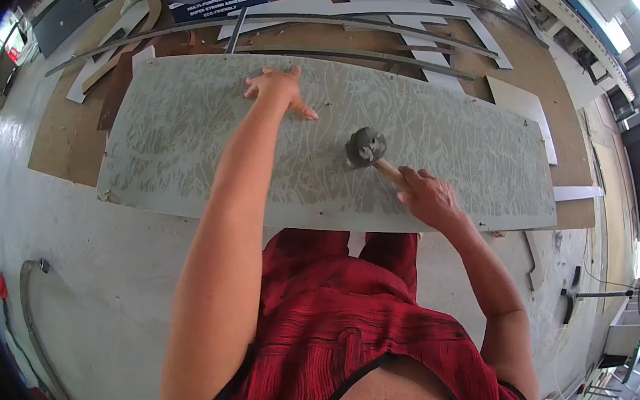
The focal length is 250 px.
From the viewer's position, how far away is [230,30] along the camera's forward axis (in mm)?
518

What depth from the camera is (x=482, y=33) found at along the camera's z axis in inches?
24.54

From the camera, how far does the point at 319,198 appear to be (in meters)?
0.421

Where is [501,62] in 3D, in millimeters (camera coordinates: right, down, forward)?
(647, -489, 600)

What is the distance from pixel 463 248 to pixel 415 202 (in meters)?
0.111

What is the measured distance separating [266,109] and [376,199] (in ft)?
0.810

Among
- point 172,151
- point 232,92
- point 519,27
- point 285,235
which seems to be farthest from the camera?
point 519,27

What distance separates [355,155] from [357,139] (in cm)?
2.7

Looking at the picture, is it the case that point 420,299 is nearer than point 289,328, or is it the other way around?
point 289,328

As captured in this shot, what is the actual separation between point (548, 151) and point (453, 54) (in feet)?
1.557

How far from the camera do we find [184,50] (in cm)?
47.8

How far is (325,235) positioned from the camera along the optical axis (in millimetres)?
559

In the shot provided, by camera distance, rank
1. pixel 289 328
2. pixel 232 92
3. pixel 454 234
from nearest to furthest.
1. pixel 289 328
2. pixel 454 234
3. pixel 232 92

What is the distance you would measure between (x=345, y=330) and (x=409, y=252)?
411mm

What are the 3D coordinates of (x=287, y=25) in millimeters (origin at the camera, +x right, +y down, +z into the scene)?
(-103, -471, 543)

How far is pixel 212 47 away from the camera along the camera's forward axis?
50.2cm

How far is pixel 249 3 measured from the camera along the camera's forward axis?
52.6cm

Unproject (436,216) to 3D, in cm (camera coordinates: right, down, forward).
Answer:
(17.7, 2.7, 34.7)

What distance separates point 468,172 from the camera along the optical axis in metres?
0.476

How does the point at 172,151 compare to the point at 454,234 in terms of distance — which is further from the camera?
the point at 172,151

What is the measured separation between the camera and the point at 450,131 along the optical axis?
49.3 cm

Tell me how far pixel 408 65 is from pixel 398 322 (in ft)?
1.953

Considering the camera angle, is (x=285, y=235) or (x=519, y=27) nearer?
(x=285, y=235)
